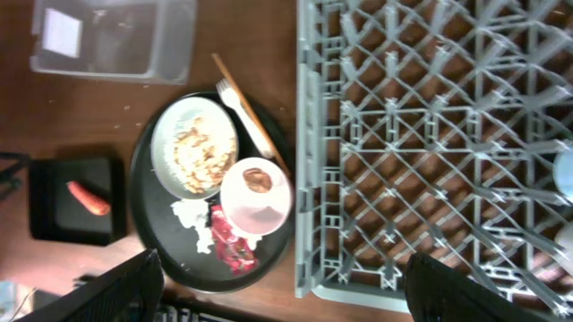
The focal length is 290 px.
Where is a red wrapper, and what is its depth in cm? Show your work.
Position in the image: (235, 254)
Edge pixels: (211, 221), (248, 270)
Apparent size = sqrt((248 - 211)^2 + (270 - 221)^2) = 61 px
True size: about 10.4 cm
Depth = focal length * true size / apparent size = 290 * 10.4 / 61 = 49.4 cm
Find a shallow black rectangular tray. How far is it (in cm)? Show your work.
Position in the image: (63, 222)
Edge pixels: (75, 159), (78, 242)
Apparent size = sqrt((78 - 75)^2 + (242 - 159)^2) = 83 px
True size: about 19.0 cm
Depth = focal length * true size / apparent size = 290 * 19.0 / 83 = 66.4 cm
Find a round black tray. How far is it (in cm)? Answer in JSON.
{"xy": [195, 269], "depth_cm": 54.1}
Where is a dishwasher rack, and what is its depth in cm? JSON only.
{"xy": [434, 110], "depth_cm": 38.4}
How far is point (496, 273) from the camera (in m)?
0.36
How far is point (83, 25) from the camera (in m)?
0.63
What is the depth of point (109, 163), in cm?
58.6
